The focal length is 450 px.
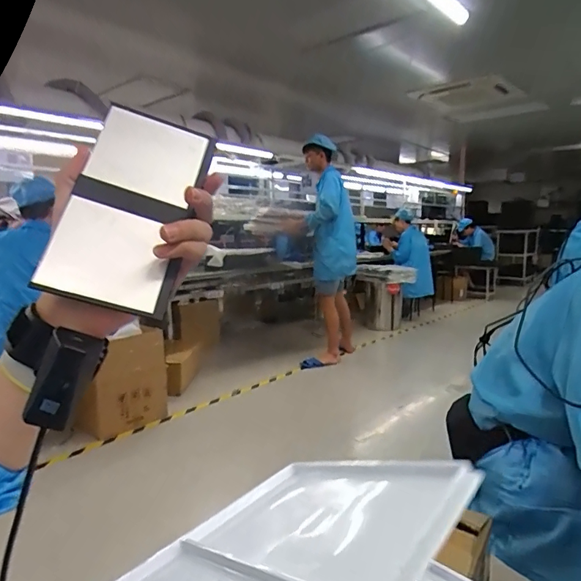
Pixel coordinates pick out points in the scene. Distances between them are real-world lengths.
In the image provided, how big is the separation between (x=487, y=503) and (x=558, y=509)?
5.29 inches

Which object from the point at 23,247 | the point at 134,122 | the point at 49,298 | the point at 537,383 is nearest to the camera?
the point at 49,298

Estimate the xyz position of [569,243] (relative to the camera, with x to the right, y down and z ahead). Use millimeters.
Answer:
(1009, -169, 1641)

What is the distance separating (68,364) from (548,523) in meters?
0.88

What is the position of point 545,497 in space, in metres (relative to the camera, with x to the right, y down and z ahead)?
(0.464, 0.377, 0.826)

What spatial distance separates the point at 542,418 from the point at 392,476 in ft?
1.75

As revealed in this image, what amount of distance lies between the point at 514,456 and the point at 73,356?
870mm

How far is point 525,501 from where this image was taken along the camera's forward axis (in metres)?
0.84

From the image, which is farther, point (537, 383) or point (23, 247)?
point (23, 247)

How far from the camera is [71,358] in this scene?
0.976 ft

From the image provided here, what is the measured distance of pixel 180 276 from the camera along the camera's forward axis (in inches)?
13.83

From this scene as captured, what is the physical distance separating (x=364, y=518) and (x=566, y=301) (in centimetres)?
62.2

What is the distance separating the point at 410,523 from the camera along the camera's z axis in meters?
0.35

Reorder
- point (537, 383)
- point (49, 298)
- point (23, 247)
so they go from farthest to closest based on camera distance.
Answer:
1. point (23, 247)
2. point (537, 383)
3. point (49, 298)

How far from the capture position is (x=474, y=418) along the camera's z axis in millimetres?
977

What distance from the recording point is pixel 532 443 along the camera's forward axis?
86.4 centimetres

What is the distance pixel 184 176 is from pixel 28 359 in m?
0.18

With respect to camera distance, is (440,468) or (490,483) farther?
(490,483)

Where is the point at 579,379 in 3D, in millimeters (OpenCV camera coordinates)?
(474, 146, 744)

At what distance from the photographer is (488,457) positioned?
90.9 cm

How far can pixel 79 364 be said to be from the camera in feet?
0.98

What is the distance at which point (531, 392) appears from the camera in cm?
83.5

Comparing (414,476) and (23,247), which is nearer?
(414,476)
